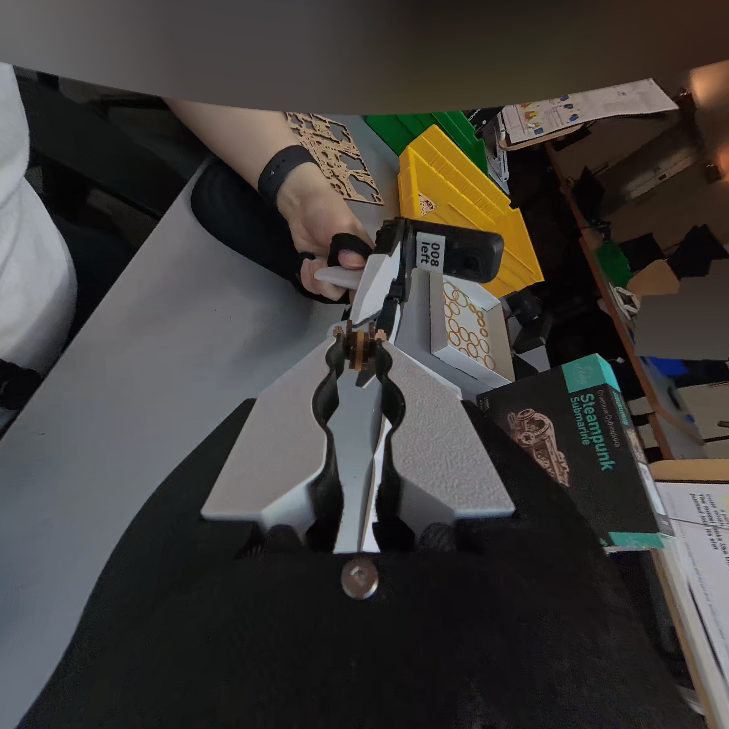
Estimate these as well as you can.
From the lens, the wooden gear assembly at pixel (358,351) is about 6 inches away.
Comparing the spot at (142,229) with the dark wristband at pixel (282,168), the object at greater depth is the spot at (142,229).
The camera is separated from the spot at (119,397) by 8 inches.
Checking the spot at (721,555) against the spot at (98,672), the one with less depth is the spot at (98,672).
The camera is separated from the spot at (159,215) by 15 inches.
